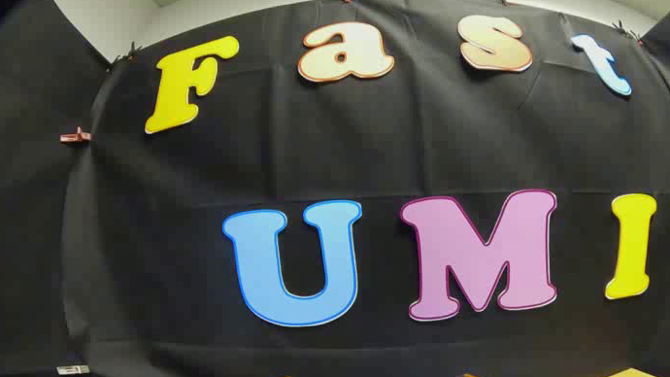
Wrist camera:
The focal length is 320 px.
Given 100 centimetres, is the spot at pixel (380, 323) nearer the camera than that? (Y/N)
Y.

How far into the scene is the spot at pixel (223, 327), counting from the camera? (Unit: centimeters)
Roughly 63.2 centimetres.

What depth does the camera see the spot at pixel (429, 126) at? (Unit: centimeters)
Roughly 67.7 centimetres.

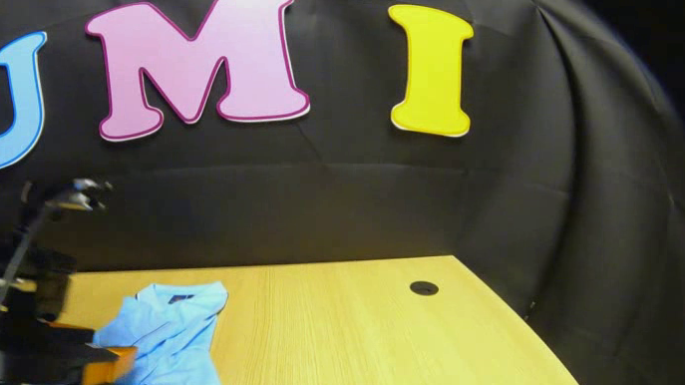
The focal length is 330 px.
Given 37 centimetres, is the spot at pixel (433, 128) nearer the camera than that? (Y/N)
N.

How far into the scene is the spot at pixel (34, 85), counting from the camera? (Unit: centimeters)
Roughly 36.8 centimetres.

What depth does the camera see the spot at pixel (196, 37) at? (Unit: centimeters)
Roughly 44.9 centimetres.

